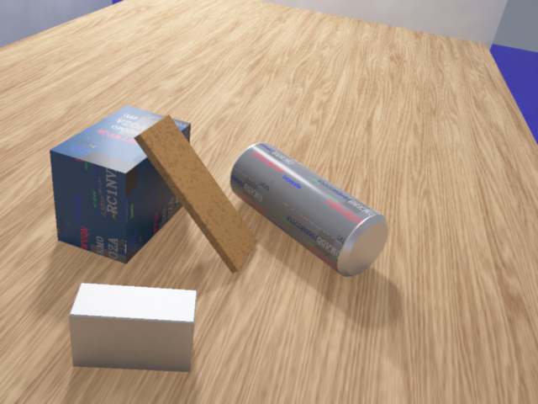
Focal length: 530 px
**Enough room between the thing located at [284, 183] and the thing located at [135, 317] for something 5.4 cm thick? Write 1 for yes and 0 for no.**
1

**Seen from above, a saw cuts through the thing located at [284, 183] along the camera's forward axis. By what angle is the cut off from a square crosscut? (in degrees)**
49

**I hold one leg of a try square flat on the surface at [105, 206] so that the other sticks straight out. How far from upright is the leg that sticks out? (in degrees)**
90

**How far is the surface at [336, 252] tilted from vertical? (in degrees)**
5

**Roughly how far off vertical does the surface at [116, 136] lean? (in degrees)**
90

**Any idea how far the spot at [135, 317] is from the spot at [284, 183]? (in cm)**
17.0

